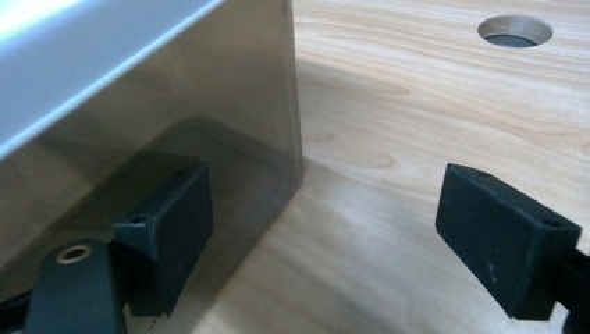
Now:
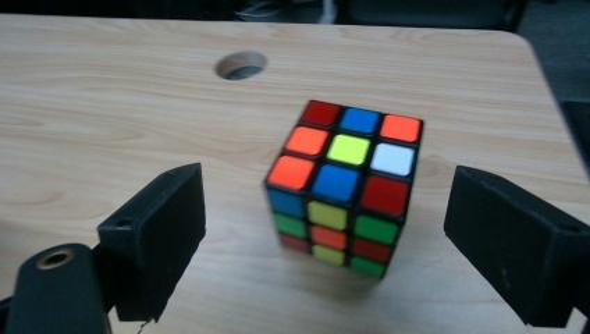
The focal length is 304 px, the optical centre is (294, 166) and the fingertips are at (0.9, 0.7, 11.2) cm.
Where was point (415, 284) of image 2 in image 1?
out of view
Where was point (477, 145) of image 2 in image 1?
out of view
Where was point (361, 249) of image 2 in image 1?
out of view
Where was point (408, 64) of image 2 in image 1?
out of view
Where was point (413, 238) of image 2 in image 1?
out of view
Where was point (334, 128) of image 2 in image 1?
out of view
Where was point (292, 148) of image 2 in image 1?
out of view
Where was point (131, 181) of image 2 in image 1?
[410, 139]
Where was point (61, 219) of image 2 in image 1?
[343, 161]
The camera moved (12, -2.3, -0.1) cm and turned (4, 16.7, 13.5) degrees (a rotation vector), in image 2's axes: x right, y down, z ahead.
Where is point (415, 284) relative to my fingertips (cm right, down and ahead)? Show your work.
Match in image 1: out of view, so can't triangulate
Depth ≈ 14.3 cm
Right of the camera = (x - centre x) · depth / focal length = (415 - 294) · 14.3 / 304 = 5.7 cm
Down from the camera = (y - centre y) · depth / focal length = (284 - 166) · 14.3 / 304 = 5.6 cm
From the fingertips = (right, down, depth) - fingertips = (5.7, 5.6, 14.3) - (0.9, 0.7, 11.2) = (4.8, 4.9, 3.1) cm
If I closed now, would that point be between the fingertips? no
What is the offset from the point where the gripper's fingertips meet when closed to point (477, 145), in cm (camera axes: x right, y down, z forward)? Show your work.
Match in image 1: out of view, so can't triangulate
Depth ≈ 19.4 cm
Right of the camera = (x - centre x) · depth / focal length = (477 - 294) · 19.4 / 304 = 11.7 cm
Down from the camera = (y - centre y) · depth / focal length = (145 - 166) · 19.4 / 304 = -1.3 cm
From the fingertips = (right, down, depth) - fingertips = (11.7, -1.3, 19.4) - (0.9, 0.7, 11.2) = (10.8, -2.0, 8.2) cm
If I closed now, would that point be between the fingertips? no
